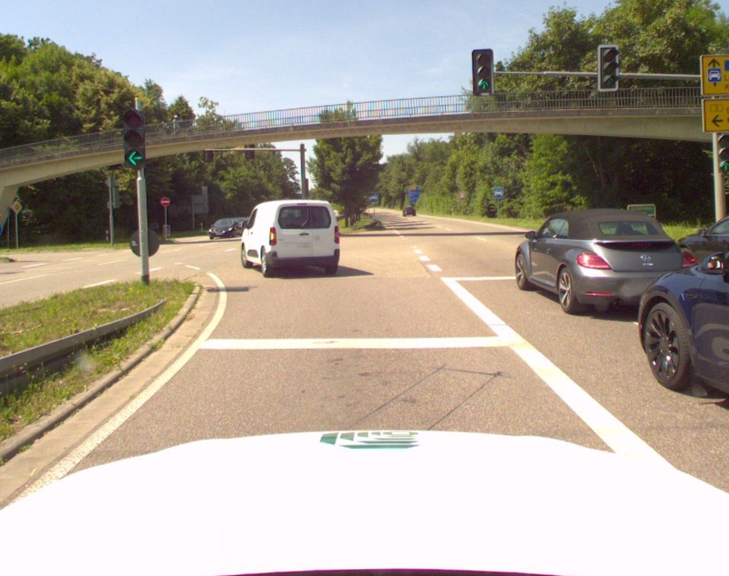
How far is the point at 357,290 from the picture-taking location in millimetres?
11658

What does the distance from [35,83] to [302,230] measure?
162 feet

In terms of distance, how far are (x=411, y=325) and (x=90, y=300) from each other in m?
5.43

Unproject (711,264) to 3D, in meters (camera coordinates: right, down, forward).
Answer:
(2.60, -0.19, 4.56)

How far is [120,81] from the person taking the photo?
53381 millimetres

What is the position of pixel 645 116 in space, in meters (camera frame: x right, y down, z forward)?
(13.70, -8.21, 28.63)

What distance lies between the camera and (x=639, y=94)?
3121 centimetres

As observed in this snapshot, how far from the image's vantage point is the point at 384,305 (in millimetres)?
9700

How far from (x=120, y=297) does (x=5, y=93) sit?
154 ft

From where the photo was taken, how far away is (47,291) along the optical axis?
43.9 feet

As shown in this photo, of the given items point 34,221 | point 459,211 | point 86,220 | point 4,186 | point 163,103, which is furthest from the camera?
point 459,211

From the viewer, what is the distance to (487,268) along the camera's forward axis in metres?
15.4

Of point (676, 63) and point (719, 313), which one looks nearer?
point (719, 313)

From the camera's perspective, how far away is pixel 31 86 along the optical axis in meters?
51.4

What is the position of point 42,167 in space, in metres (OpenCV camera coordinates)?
(-21.89, -8.10, 40.23)

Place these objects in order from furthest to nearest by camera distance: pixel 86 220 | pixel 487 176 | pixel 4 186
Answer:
pixel 487 176, pixel 86 220, pixel 4 186

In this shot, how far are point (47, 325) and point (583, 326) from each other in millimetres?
6777

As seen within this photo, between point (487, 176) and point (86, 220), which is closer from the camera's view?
point (86, 220)

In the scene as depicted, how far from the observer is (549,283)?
957 centimetres

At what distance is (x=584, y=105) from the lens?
3359 centimetres

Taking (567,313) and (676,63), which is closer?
(567,313)

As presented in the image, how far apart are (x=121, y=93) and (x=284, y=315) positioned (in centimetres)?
5193

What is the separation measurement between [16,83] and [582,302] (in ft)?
189
